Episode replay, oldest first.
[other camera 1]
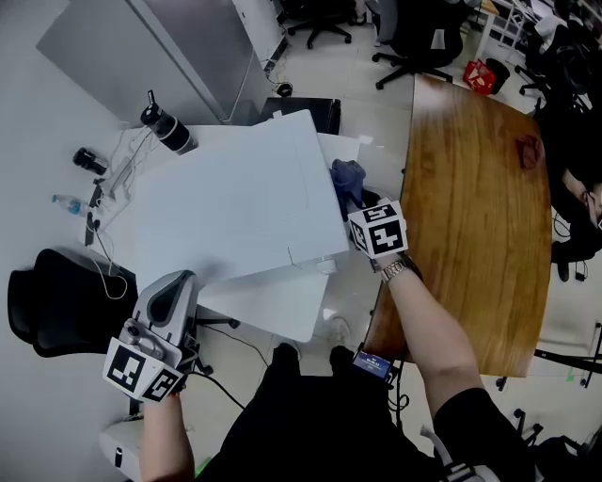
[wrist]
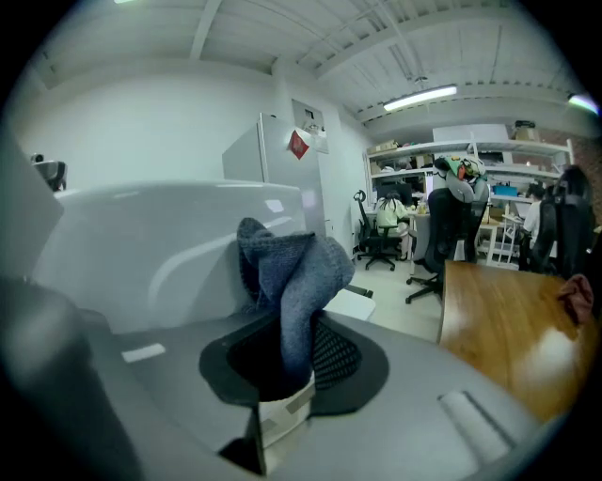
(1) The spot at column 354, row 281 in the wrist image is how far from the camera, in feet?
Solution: 5.4 feet
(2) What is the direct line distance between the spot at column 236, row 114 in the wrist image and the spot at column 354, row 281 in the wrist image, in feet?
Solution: 7.3 feet
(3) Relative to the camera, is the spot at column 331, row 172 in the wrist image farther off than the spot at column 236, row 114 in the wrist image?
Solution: Yep
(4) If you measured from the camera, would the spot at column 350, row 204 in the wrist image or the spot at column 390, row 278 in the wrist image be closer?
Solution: The spot at column 390, row 278 in the wrist image
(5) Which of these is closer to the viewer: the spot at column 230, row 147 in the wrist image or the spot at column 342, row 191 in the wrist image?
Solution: The spot at column 230, row 147 in the wrist image
